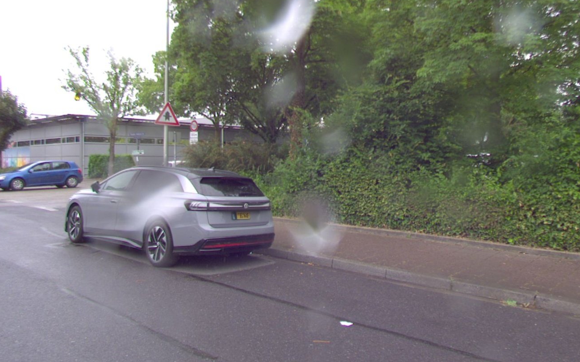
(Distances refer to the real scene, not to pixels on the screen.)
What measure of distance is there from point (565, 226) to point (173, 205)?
612 cm

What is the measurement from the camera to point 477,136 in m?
8.88

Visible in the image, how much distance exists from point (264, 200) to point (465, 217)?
369 centimetres

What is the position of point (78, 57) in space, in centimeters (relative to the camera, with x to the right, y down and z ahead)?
(-1430, -816, 3060)

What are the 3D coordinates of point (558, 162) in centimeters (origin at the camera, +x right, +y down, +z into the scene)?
(438, -29, 702)

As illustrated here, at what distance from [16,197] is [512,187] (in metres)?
20.6

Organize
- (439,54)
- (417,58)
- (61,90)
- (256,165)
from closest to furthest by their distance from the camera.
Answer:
1. (439,54)
2. (417,58)
3. (256,165)
4. (61,90)

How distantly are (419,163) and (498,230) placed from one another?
2.26m

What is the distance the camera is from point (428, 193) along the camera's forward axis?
28.0ft

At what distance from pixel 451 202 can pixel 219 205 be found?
4.30 metres

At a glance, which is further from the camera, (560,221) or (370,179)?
(370,179)

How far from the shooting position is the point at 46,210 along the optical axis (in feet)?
51.2

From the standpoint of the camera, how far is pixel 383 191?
916 centimetres

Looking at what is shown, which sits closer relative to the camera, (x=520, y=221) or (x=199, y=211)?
(x=199, y=211)

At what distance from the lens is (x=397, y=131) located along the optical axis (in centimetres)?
925

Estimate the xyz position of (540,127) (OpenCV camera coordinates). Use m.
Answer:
(4.60, -0.95, 7.92)

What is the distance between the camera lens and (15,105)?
3330 centimetres

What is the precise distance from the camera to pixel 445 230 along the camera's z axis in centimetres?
833

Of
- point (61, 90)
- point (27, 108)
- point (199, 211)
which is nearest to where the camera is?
point (199, 211)

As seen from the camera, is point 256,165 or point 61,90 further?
point 61,90

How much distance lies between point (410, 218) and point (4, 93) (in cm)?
3524

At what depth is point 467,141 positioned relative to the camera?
8.86 meters

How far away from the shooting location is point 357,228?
9522mm
